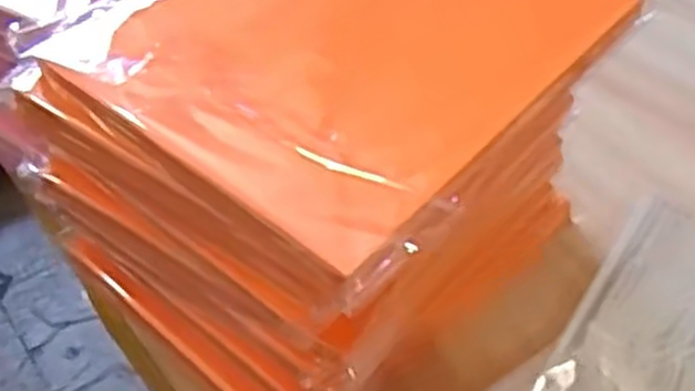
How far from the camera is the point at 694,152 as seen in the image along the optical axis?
2.378 ft

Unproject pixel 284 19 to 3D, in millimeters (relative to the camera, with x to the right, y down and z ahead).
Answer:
(-34, -95, 468)

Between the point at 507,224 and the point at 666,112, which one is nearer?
the point at 507,224

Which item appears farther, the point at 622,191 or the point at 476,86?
the point at 622,191

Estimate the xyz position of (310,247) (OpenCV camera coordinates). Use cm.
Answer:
(-1.6, 2.2, 38.4)

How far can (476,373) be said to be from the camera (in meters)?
0.63

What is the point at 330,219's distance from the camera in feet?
1.26

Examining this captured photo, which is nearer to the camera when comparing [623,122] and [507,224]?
[507,224]

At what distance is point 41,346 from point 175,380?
0.98 metres

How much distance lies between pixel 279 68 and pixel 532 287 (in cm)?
31.6

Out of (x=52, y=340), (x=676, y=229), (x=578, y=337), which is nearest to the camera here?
(x=578, y=337)

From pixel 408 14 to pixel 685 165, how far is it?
0.34 meters

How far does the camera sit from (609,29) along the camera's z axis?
1.666 feet

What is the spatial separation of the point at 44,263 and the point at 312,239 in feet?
4.32

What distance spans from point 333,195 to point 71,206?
0.20 m

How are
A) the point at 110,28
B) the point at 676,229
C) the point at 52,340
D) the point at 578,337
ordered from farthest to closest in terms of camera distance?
the point at 52,340, the point at 676,229, the point at 578,337, the point at 110,28

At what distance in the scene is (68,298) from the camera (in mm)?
1526

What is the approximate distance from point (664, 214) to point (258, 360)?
364 mm

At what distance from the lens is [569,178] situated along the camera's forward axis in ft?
2.27

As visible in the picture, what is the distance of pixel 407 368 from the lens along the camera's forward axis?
590 millimetres

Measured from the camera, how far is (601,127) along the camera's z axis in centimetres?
70.5

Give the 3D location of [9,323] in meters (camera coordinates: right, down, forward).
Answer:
(-0.565, 0.213, 1.468)

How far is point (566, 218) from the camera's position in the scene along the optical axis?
2.242ft
